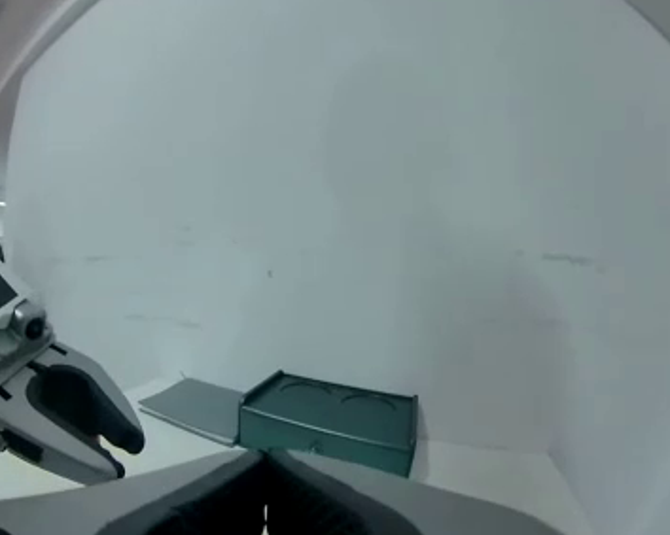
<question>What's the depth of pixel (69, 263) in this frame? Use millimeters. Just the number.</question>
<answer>748</answer>
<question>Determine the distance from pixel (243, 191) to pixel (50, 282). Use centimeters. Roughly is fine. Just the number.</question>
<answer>98</answer>
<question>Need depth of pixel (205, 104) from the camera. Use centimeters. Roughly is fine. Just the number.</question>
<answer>60</answer>
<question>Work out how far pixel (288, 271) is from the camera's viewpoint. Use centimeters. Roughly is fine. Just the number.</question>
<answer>54</answer>
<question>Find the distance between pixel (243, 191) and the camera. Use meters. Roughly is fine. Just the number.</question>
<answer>0.57</answer>
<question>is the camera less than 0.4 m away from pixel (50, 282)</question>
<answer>No.</answer>
